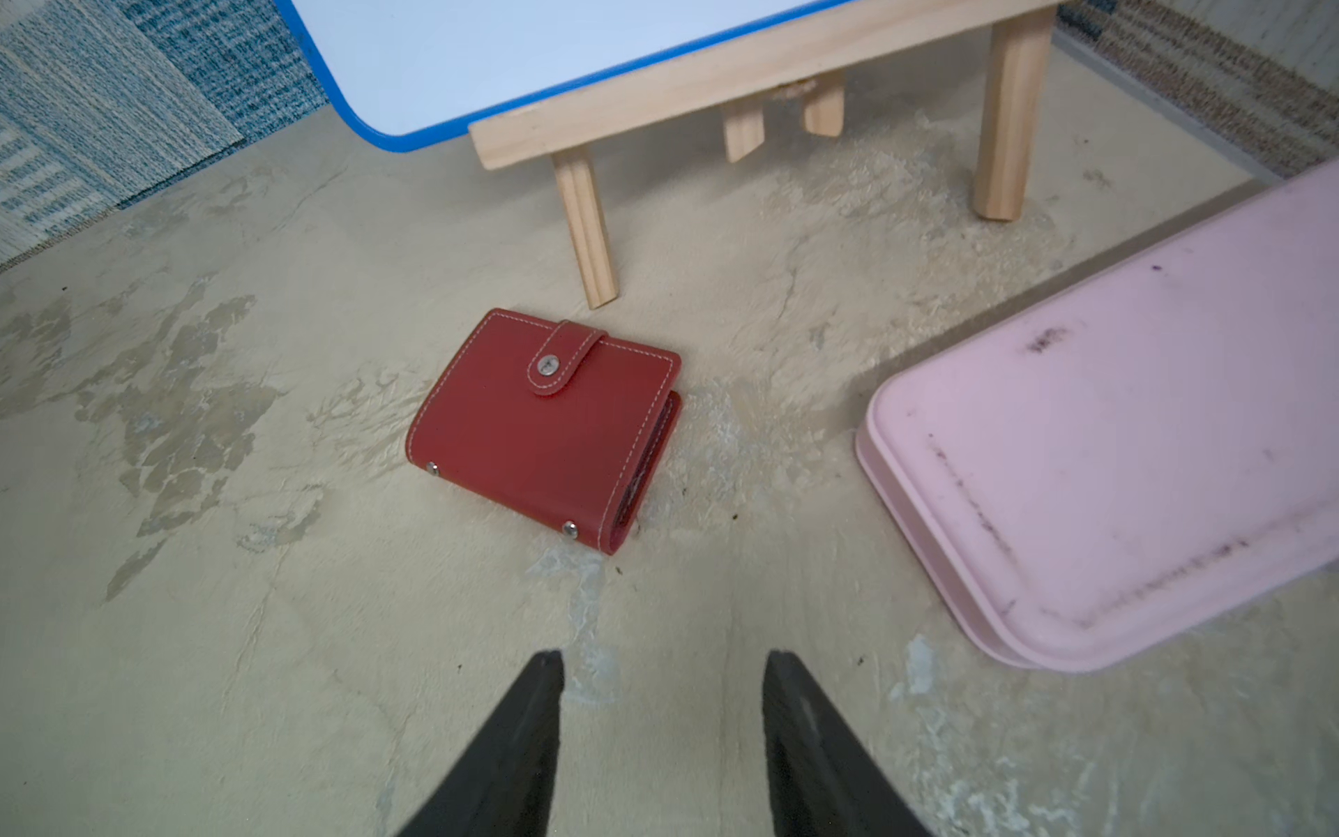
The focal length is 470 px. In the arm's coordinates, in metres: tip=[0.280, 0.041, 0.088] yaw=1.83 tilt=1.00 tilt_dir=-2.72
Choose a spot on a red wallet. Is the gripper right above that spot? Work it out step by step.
Red wallet: at (549, 428)
Where the gripper would land: (715, 689)
Offset right in the picture ≈ -0.062 m
Offset up in the picture ≈ 0.088 m
Picture right, in the arm's axes = (cos(yaw), sin(yaw)) = (cos(1.83), sin(1.83)) = (-0.256, 0.967)
Picture up, in the arm's axes = (-sin(yaw), cos(yaw)) = (-0.967, -0.256)
Move = offset right · picture right + offset up · picture up = -0.062 · (-0.256, 0.967) + 0.088 · (-0.967, -0.256) = (-0.069, -0.082) m
Goal = tip + move = (0.280, 0.041) + (-0.069, -0.082) = (0.211, -0.041) m
Distance to move = √((-0.069)² + (-0.082)²) = 0.107 m
Lined up (within 0.02 m)? 0.107 ≥ 0.02, so no
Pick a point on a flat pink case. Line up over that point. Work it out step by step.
Flat pink case: at (1132, 450)
Where the gripper would land: (715, 689)
Offset right in the picture ≈ 0.125 m
Offset up in the picture ≈ 0.056 m
Picture right, in the arm's axes = (cos(yaw), sin(yaw)) = (cos(1.83), sin(1.83)) = (-0.256, 0.967)
Picture up, in the arm's axes = (-sin(yaw), cos(yaw)) = (-0.967, -0.256)
Move = offset right · picture right + offset up · picture up = 0.125 · (-0.256, 0.967) + 0.056 · (-0.967, -0.256) = (-0.086, 0.107) m
Goal = tip + move = (0.280, 0.041) + (-0.086, 0.107) = (0.194, 0.148) m
Distance to move = √((-0.086)² + 0.107²) = 0.137 m
Lined up already (within 0.02 m)? 0.137 ≥ 0.02, so no
